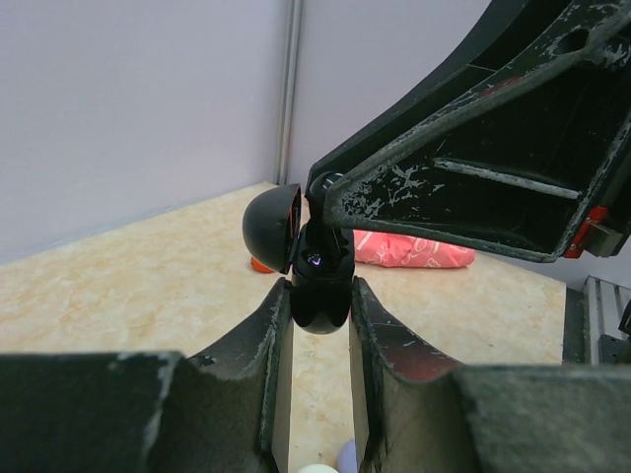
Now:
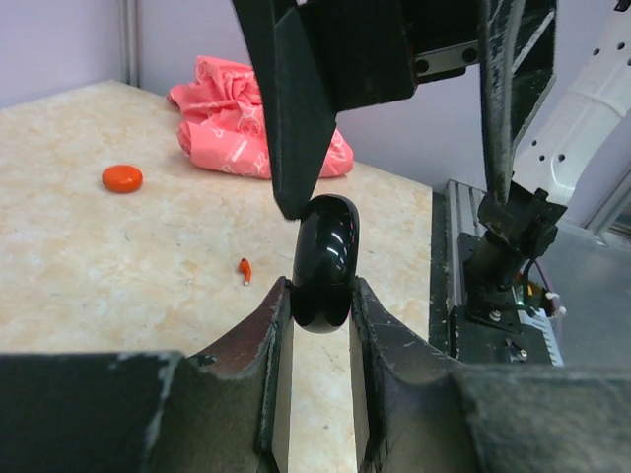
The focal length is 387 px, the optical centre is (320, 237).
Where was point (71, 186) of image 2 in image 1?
[227, 265]
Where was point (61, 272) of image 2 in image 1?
[213, 333]
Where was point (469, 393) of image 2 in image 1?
on the gripper
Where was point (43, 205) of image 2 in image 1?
[207, 279]
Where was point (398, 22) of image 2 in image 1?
moved
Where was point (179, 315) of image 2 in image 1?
[300, 383]
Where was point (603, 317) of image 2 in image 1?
out of view
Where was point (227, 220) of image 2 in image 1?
hidden
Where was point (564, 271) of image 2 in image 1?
out of view
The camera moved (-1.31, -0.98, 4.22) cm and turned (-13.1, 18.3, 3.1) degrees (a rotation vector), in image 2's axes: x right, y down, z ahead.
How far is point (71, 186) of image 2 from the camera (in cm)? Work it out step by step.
Match in image 1: (227, 265)
Lens distortion: small
Without the rotation = (227, 265) rotated by (13.1, -18.3, -3.1) degrees = (77, 182)
Parallax in x = 77 - 71 = 6 px, too small to triangulate
Depth ~ 48.6 cm
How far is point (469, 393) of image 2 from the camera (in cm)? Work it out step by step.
Match in image 1: it moves with the camera, so can't triangulate
Depth ~ 3.5 cm
